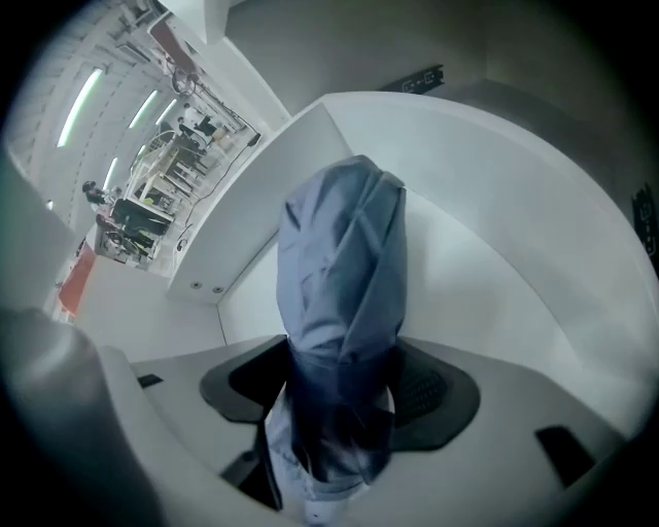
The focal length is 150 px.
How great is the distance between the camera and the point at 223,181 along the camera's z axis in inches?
31.06

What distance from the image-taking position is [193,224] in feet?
2.694

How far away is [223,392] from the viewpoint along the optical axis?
41 millimetres

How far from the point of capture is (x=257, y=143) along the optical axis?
0.741 metres
